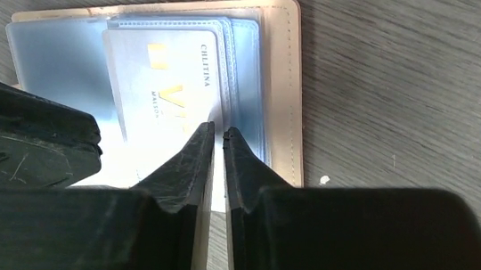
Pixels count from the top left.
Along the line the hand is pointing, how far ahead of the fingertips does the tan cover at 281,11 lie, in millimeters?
23 mm
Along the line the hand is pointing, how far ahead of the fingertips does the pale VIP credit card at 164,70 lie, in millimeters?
20 mm
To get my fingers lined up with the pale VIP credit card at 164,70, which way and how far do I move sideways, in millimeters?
left by 23 mm
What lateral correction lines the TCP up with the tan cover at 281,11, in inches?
right by 0.9 in
